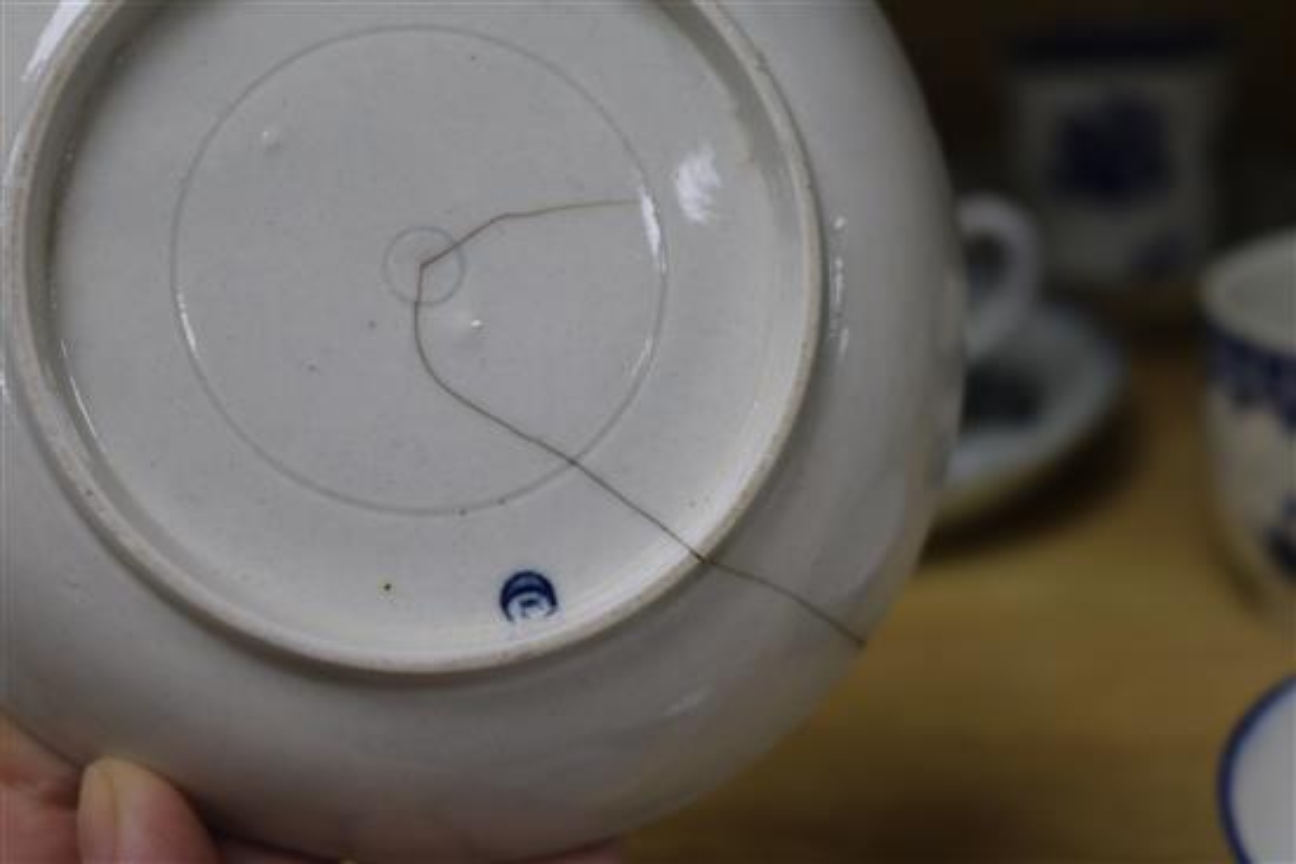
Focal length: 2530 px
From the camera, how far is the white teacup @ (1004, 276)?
78.9 cm.
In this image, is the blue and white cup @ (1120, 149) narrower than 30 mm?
No.
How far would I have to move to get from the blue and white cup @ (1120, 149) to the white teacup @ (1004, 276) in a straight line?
7.0 cm.
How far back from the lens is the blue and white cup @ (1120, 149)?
82.3 cm.
